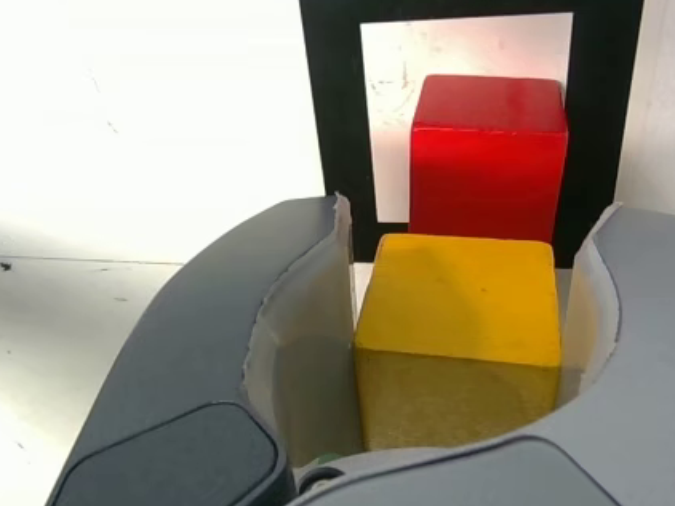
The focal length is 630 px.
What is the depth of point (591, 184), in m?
0.203
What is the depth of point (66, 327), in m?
0.298
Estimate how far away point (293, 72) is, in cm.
20.2
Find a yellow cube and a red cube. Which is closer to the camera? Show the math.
Yellow cube: pixel (498, 364), depth ≈ 11.4 cm
Red cube: pixel (487, 135), depth ≈ 16.0 cm
Comparison: 11.4 < 16.0
Answer: yellow cube
